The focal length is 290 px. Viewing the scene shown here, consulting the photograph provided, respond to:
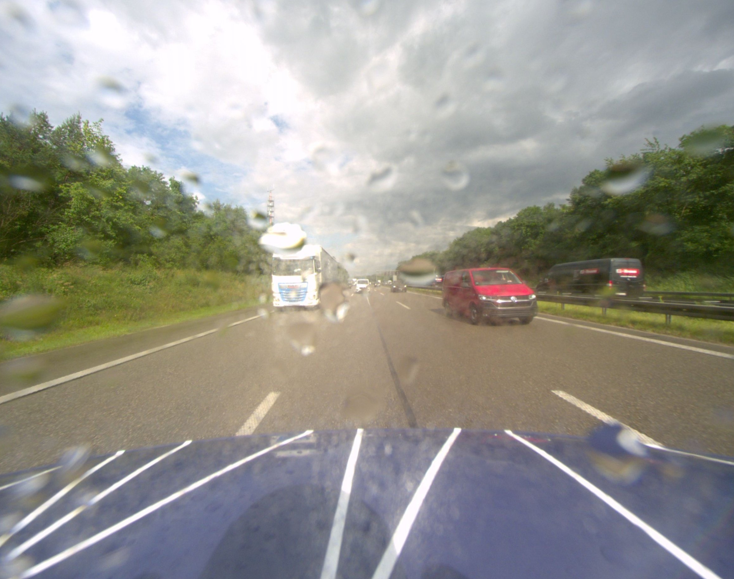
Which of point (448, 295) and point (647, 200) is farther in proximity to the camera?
point (647, 200)

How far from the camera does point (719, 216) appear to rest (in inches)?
1193

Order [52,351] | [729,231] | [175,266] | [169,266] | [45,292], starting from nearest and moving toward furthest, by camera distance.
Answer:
1. [52,351]
2. [45,292]
3. [169,266]
4. [175,266]
5. [729,231]

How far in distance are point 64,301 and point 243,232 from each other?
1441 inches

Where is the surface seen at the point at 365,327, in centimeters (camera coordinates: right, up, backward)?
(-9, -141, -1065)

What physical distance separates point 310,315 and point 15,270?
12.9 m

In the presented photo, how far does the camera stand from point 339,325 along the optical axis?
1091 cm

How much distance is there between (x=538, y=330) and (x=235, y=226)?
4633 cm

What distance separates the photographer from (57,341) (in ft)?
32.2

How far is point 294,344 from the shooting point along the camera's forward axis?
25.5 feet

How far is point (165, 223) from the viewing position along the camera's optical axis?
2720 centimetres

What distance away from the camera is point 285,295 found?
16.0 meters

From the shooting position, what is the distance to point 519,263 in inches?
2746

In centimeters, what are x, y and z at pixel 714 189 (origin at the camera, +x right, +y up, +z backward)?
(3819, 1101, -3227)

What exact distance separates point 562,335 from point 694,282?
942cm

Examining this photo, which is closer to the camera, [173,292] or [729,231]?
[173,292]

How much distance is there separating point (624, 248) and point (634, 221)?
12.9ft

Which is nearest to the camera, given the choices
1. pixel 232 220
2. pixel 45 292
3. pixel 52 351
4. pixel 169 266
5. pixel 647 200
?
pixel 52 351

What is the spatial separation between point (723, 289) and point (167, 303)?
148ft

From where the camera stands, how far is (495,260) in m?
80.4

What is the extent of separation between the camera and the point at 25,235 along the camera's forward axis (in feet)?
55.6

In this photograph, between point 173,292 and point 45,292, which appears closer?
point 45,292

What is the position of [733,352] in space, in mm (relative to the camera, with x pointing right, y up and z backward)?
(7358, -1270, -5960)
